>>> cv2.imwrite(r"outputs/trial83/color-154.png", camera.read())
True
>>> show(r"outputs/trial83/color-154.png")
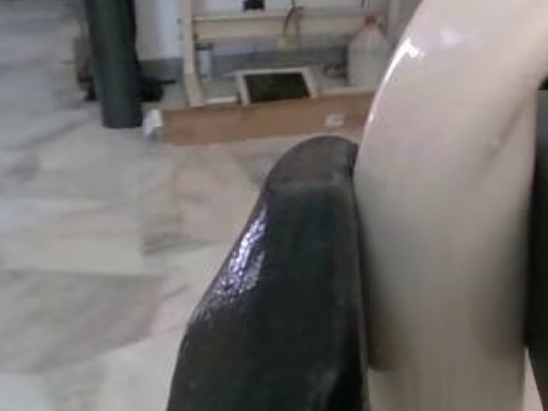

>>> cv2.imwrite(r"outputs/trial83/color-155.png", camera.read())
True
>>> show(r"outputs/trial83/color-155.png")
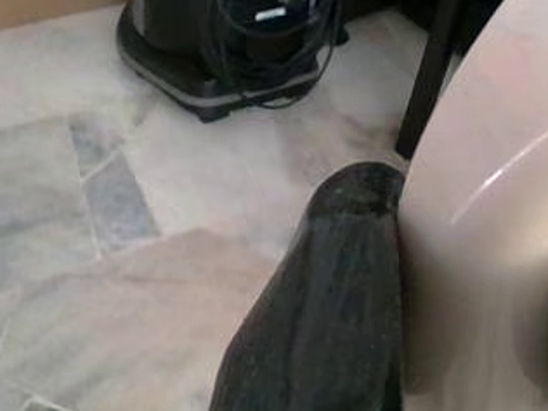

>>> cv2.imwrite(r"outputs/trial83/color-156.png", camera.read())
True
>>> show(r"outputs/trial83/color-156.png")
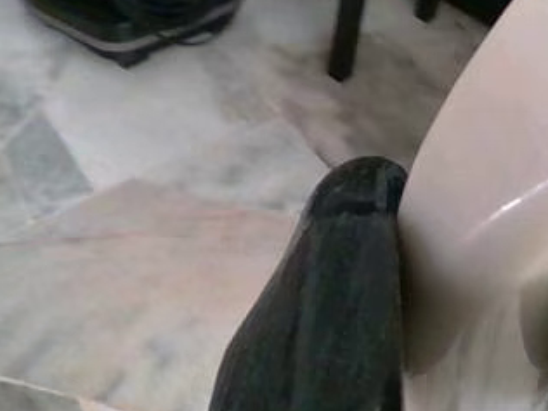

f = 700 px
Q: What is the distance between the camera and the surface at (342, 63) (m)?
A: 1.131
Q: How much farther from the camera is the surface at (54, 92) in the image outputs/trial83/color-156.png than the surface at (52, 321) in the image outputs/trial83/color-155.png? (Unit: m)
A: 0.174
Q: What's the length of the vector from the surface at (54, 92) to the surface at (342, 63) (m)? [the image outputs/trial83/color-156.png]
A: 0.444
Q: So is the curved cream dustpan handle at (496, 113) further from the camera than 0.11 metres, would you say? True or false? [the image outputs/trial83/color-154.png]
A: false
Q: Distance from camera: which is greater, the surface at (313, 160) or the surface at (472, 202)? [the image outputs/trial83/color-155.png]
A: surface at (313, 160)
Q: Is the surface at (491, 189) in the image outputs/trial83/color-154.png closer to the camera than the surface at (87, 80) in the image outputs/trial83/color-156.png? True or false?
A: true
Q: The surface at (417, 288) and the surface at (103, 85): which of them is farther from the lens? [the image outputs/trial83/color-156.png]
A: surface at (103, 85)
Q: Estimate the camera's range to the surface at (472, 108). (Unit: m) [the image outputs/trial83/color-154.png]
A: 0.067
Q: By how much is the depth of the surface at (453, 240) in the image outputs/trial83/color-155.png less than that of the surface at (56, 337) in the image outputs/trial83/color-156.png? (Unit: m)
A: 0.798
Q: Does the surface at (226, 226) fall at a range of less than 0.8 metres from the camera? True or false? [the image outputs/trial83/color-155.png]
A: false
